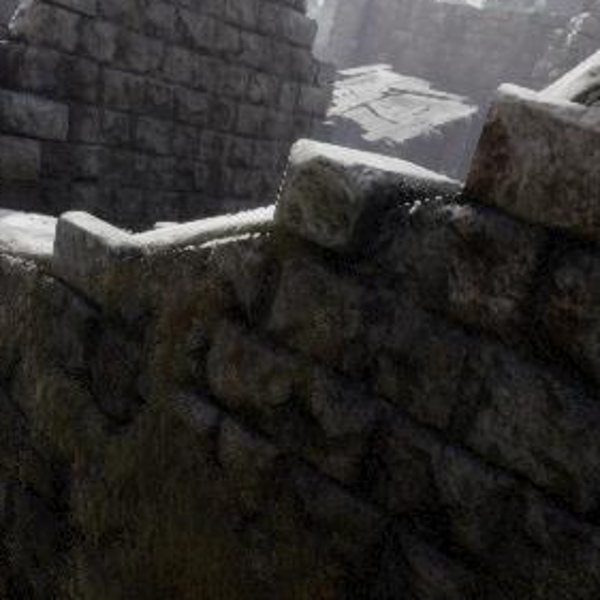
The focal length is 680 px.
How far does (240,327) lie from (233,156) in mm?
6490

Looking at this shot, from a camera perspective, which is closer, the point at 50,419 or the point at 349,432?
the point at 349,432

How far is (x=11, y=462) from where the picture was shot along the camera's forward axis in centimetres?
426

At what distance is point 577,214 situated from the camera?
2067 mm

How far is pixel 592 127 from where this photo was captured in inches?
79.8

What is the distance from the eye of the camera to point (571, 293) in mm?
2144

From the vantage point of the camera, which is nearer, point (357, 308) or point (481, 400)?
point (481, 400)

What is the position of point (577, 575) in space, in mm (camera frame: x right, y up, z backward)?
(934, -928, -2181)

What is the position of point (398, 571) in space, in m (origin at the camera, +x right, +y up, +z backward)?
(0.39, -1.08, -2.62)

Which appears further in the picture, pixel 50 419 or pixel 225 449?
pixel 50 419

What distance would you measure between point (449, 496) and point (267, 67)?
770cm

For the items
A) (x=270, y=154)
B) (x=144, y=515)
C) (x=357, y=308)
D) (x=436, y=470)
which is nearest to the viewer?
(x=436, y=470)

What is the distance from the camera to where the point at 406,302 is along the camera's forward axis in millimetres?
2530

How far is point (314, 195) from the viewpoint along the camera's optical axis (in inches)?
107

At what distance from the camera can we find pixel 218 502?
10.5ft

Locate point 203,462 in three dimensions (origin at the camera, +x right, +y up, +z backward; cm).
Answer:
(-45, -78, -326)

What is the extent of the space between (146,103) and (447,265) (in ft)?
20.6

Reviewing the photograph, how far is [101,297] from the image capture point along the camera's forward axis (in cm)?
372

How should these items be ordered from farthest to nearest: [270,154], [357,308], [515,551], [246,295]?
[270,154], [246,295], [357,308], [515,551]

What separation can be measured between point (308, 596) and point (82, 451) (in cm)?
165

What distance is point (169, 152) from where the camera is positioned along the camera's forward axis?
841cm

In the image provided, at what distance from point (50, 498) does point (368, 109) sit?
1649cm

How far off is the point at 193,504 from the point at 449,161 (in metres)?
18.4
